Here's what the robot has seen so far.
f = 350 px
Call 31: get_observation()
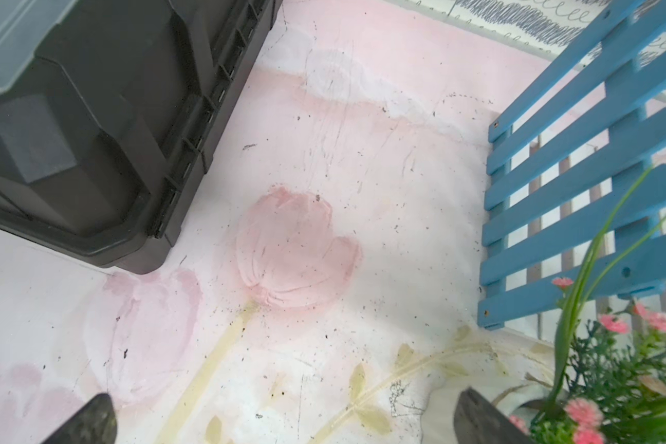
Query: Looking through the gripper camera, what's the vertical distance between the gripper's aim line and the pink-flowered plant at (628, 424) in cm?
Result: 6.9 centimetres down
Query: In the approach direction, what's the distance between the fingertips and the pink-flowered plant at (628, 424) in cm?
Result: 4.2 centimetres
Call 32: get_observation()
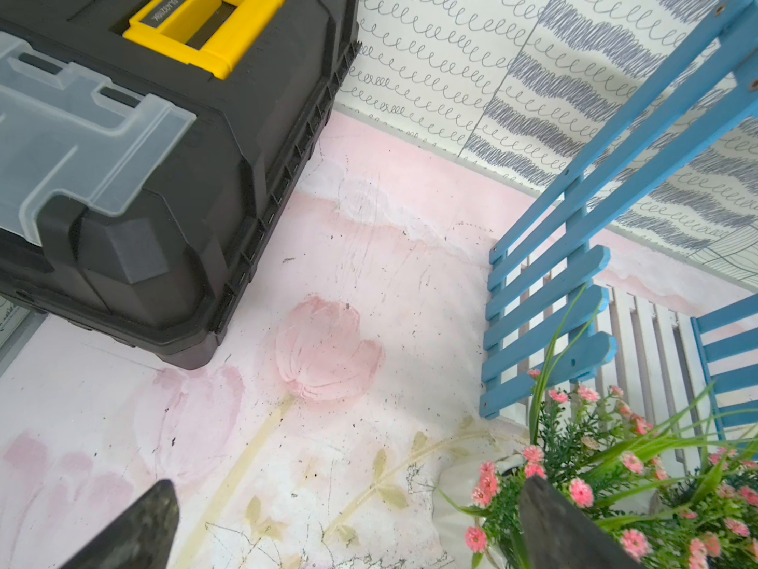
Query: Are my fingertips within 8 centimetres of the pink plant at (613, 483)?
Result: No
